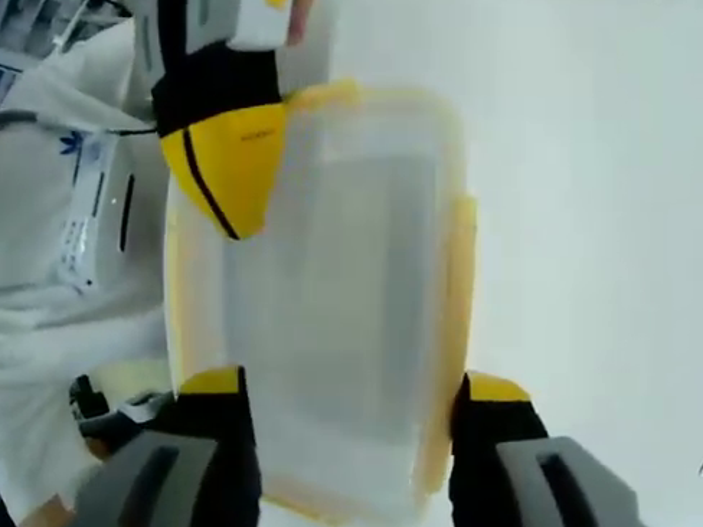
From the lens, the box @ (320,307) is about 8.1 inches away.
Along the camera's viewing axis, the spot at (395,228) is 7.3 inches out.
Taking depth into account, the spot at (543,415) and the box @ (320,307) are 6.8 inches apart.
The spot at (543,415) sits 6.1 inches from the camera.
